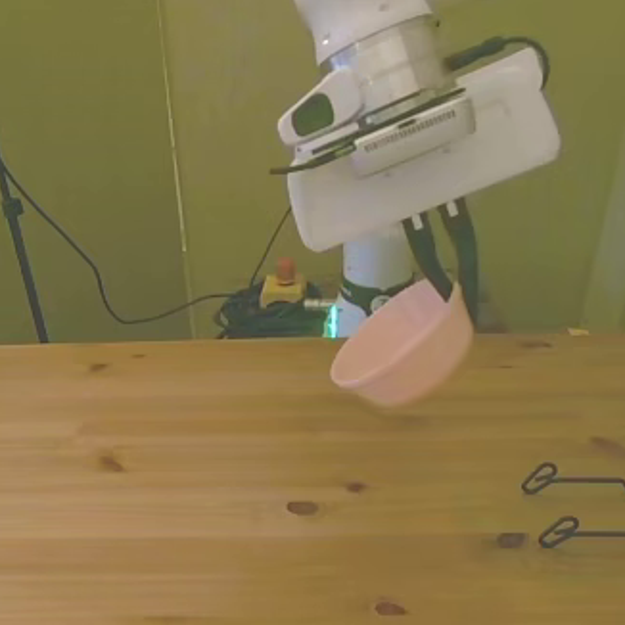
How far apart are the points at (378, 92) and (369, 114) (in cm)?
1.5
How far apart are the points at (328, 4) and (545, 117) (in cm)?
17.0
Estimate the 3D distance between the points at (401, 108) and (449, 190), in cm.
6.9
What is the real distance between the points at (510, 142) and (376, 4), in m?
0.134
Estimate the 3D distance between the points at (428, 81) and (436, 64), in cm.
1.5
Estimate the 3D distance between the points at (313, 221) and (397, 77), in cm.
11.8
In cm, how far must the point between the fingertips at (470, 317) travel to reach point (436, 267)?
5.2
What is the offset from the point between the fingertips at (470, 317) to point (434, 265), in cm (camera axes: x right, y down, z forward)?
-3.3, -3.8, -1.9
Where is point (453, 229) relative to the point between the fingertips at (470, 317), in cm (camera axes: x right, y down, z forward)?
-2.1, -6.4, -3.0
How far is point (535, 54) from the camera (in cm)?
53.7
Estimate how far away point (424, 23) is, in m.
0.519
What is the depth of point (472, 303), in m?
0.590
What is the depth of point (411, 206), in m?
0.567
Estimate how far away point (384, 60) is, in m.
0.515
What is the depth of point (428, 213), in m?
0.574
